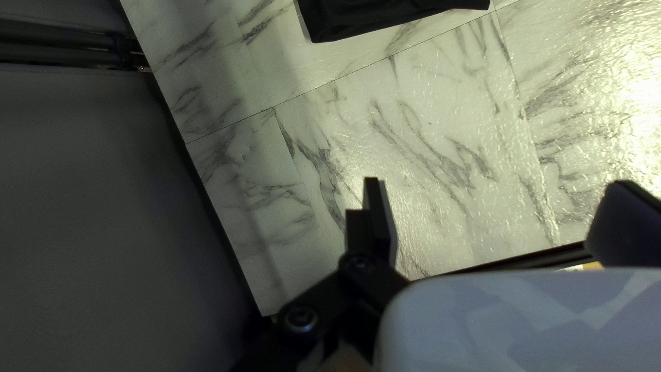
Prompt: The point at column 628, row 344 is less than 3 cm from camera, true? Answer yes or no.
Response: no

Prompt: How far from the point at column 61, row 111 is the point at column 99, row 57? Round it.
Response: 11 cm

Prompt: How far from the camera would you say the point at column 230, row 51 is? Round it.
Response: 52 cm

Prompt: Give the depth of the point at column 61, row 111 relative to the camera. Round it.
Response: 44 cm

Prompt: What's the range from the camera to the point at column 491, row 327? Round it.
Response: 7 cm

